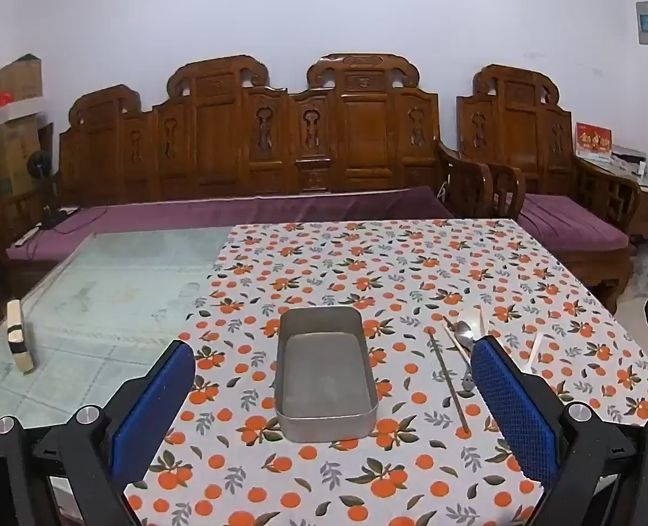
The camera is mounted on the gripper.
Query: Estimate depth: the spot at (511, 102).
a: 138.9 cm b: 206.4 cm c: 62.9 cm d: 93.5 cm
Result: a
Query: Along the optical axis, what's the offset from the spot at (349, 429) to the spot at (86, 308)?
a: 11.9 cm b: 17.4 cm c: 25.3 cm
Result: c
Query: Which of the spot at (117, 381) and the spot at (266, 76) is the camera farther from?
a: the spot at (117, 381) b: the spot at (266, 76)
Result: b
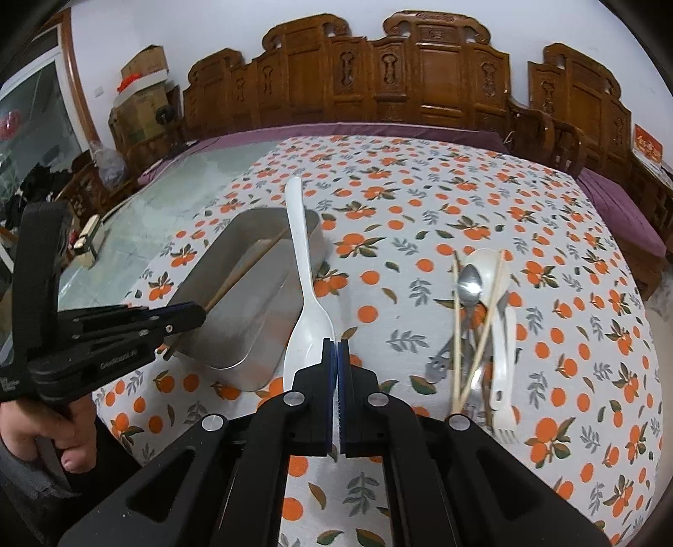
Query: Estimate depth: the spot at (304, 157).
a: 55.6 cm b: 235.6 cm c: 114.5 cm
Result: a
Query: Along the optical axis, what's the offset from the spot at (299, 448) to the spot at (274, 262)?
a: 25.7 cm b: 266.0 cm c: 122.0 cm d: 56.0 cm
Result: a
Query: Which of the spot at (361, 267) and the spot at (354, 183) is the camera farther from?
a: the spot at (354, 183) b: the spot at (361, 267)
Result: a
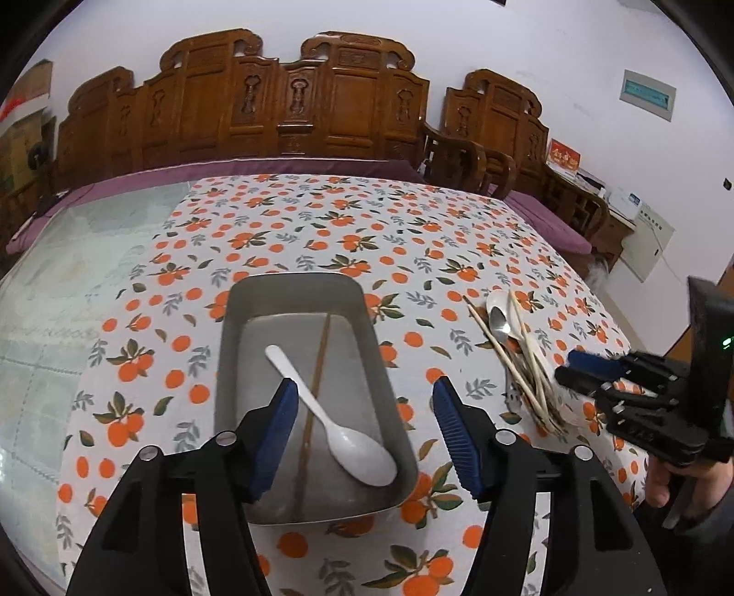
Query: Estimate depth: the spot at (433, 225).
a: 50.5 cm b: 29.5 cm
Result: a
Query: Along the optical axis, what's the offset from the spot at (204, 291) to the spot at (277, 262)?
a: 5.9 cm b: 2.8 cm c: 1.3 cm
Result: a
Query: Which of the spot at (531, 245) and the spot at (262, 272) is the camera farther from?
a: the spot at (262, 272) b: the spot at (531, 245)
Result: b
